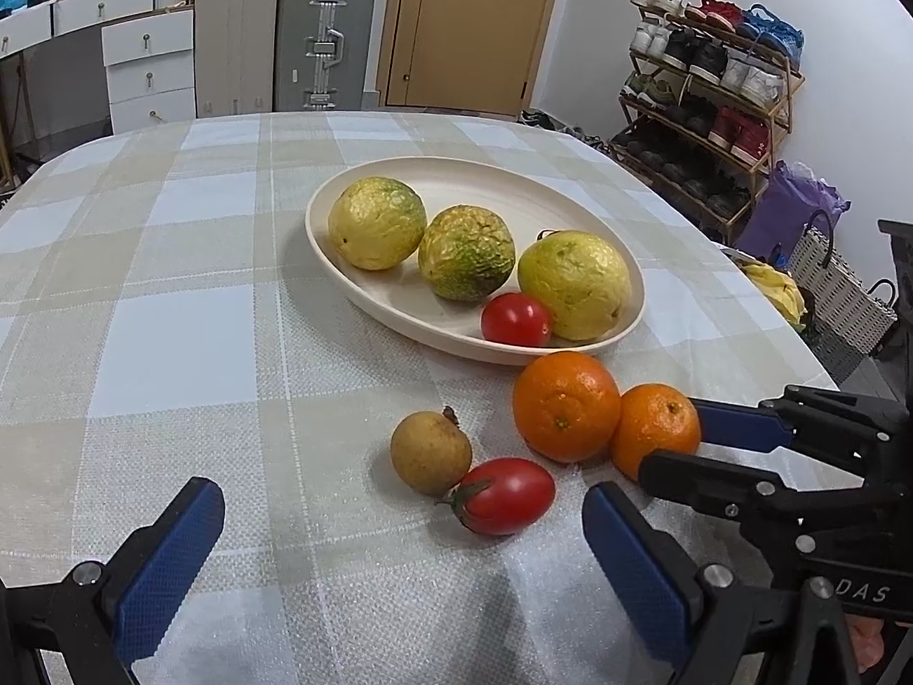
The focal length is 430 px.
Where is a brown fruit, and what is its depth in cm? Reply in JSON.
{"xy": [429, 451], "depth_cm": 16.1}
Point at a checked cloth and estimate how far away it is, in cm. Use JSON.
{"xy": [187, 309], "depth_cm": 23.1}
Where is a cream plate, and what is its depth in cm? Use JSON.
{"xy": [483, 175], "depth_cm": 35.9}
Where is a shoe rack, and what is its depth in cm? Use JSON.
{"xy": [707, 92], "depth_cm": 125.9}
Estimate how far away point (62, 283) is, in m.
0.23
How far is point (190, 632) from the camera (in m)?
0.12
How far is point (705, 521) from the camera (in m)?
0.17
